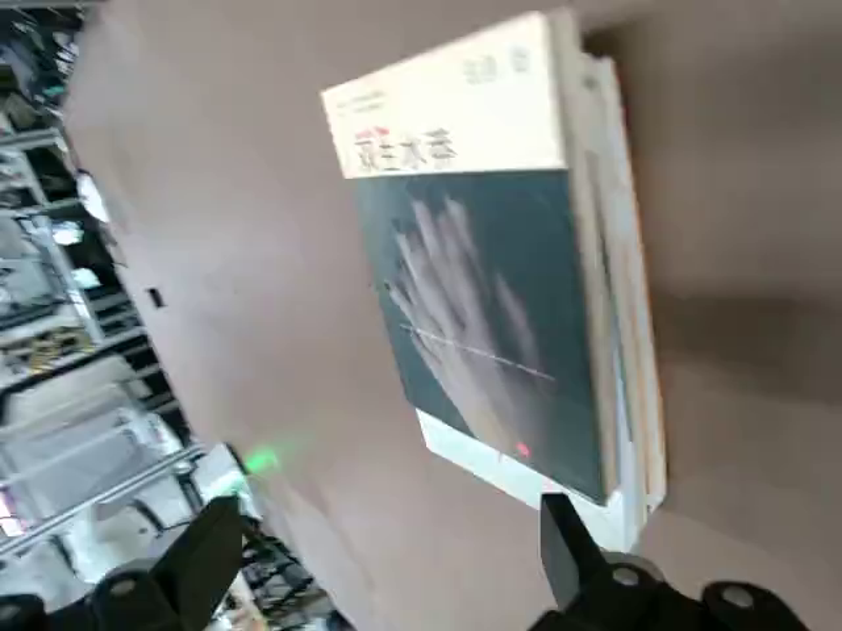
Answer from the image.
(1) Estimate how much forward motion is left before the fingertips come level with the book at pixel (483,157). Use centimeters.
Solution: 6.5 cm
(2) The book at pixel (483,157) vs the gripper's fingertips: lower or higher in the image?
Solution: Higher
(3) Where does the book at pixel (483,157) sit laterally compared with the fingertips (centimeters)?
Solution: Right 3.3 cm
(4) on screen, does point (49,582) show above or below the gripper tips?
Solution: Below
